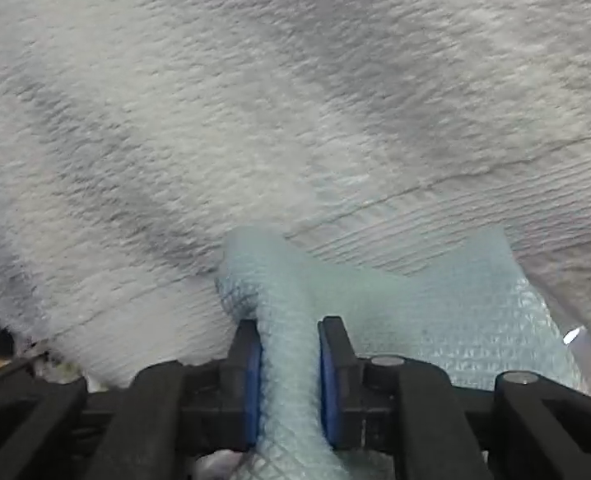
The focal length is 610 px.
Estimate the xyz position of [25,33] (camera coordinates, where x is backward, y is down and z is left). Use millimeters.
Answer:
(-287, -107, 143)

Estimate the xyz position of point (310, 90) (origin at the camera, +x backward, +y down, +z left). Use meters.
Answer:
(-0.258, -0.065, -0.007)

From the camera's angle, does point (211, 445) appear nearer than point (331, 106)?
Yes

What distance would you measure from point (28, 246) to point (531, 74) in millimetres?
255

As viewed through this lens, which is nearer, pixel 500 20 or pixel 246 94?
pixel 500 20

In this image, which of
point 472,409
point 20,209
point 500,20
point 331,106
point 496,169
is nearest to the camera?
point 472,409

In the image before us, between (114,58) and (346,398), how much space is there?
0.233 metres

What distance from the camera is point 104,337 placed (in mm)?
302

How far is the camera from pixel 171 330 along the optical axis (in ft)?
0.972

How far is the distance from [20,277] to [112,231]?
65 millimetres

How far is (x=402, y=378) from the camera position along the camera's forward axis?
0.312 feet

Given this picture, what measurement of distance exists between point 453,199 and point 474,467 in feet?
0.599

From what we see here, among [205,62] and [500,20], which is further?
[205,62]

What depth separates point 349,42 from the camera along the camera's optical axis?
0.767 feet

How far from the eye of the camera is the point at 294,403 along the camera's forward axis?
0.358 feet

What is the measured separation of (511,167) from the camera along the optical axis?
8.72 inches

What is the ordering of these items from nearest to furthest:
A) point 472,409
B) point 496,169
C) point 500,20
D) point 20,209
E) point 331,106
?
point 472,409 → point 500,20 → point 496,169 → point 331,106 → point 20,209

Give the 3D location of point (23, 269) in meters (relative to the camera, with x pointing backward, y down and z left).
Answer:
(-0.304, 0.018, 0.145)

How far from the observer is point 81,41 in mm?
281

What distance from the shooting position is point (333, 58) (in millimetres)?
244

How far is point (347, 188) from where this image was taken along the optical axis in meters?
0.259

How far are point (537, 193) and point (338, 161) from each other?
85mm

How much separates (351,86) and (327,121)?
2.1cm
